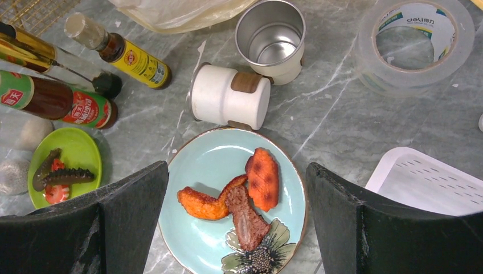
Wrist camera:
If the small bottle at x=119, y=52 tows the tape roll behind it, which way is the pair heading in the image, right or left?
left
With zero at the image's left edge, would a horizontal ruler reading at the tape roll exceed one at the small bottle at x=119, y=52?
yes
